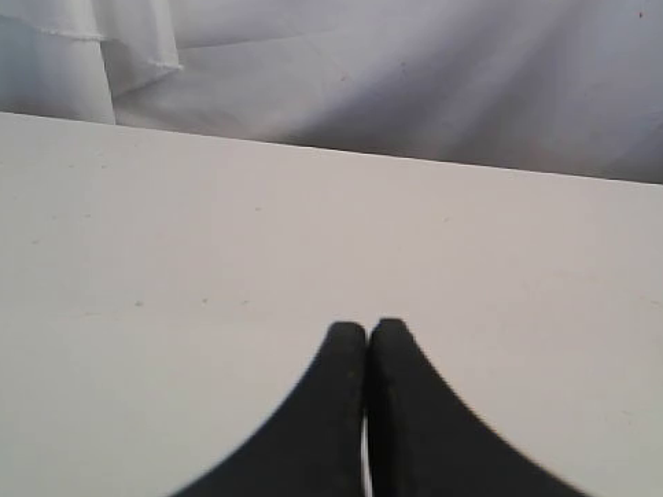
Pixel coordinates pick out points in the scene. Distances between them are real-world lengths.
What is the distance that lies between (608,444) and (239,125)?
0.585m

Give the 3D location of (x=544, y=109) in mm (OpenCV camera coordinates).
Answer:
(256, -168, 799)

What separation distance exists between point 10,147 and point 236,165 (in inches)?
8.09

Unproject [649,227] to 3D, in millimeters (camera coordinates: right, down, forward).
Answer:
(276, -18, 577)

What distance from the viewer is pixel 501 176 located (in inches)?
25.61

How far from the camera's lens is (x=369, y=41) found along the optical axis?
75.8 centimetres

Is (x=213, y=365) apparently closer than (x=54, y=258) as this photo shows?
Yes

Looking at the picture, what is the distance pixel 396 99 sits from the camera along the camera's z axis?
31.26 inches

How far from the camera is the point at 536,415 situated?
1.256ft

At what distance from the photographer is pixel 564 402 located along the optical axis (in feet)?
1.286

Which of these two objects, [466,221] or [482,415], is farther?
[466,221]

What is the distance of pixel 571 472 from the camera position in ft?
1.148

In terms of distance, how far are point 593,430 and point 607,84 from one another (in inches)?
21.00

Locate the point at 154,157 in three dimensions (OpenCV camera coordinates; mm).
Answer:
(-165, -86, 637)

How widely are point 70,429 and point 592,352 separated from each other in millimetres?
309

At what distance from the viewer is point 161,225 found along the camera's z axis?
1.747ft

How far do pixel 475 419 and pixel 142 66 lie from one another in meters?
0.778

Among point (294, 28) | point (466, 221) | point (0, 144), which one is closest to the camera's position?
point (466, 221)

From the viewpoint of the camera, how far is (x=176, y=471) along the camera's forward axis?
1.114ft

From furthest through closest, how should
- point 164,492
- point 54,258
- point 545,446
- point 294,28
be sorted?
point 294,28 → point 54,258 → point 545,446 → point 164,492

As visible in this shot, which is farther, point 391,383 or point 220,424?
point 220,424

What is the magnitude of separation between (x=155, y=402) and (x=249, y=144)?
35.2 centimetres

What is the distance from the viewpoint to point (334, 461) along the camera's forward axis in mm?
73
